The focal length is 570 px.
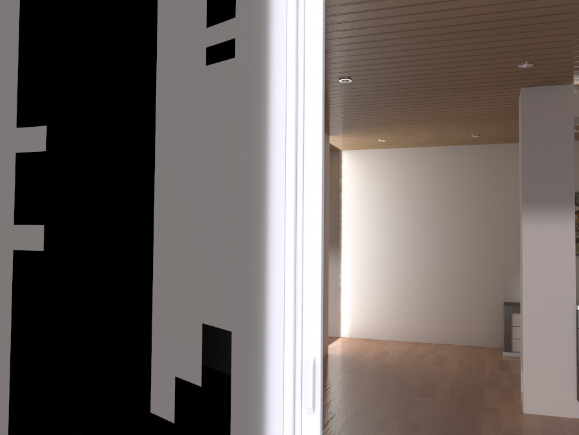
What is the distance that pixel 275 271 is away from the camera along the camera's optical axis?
176 centimetres

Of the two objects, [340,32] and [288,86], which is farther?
[340,32]

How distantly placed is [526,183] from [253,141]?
11.8ft

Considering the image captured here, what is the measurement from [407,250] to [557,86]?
3.65 m

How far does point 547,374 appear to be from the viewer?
4.62 metres

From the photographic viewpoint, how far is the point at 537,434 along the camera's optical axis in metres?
4.17

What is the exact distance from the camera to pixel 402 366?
635 centimetres

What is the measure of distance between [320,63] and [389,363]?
5.29 metres

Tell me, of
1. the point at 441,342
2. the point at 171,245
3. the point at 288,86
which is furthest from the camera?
the point at 441,342

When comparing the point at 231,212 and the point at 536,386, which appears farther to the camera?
the point at 536,386

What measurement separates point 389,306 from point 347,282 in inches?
26.9

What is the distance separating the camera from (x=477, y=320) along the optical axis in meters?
7.59

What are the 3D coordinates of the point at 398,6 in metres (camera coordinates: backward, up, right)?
(-3.13, 1.16, 0.60)

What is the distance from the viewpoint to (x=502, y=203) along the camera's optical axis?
7.54 metres

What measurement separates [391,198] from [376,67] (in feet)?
13.0

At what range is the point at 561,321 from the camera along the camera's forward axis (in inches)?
181

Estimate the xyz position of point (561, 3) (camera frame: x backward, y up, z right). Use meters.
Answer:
(-3.05, 1.15, 1.47)

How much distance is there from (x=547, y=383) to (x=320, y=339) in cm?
364

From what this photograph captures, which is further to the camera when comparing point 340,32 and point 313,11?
point 340,32

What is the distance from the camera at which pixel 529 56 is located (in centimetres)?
394

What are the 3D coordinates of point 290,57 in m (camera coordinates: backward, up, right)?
(-1.77, 0.50, 0.00)

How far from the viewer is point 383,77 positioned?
4509 mm

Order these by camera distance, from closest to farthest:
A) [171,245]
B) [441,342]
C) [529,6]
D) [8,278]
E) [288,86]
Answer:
[288,86] < [171,245] < [8,278] < [529,6] < [441,342]
